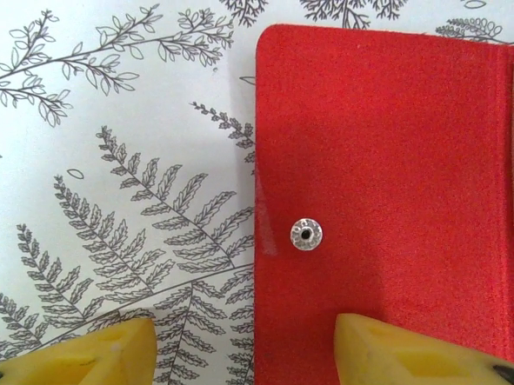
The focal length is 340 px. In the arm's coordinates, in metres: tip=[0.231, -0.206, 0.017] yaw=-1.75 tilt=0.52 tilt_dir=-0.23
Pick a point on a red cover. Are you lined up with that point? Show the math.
Red cover: pixel (383, 174)
Going straight down, the gripper lands at: (244, 328)
Offset right in the image: about 0.040 m
Offset up in the image: about 0.044 m
Image right, in the arm's axes = (cos(yaw), sin(yaw)) = (cos(-1.75), sin(-1.75)) = (-0.178, -0.984)
Image up, in the arm's axes = (-sin(yaw), cos(yaw)) = (0.984, -0.178)
Move = offset right * image right + offset up * image up = 0.040 * (-0.178, -0.984) + 0.044 * (0.984, -0.178) = (0.036, -0.047) m
New position = tip + move = (0.231, -0.206) + (0.036, -0.047) = (0.267, -0.253) m
Length of the move = sqrt(0.036^2 + (-0.047)^2) = 0.059 m
Lined up (within 0.02 m)? 0.059 >= 0.02, so no
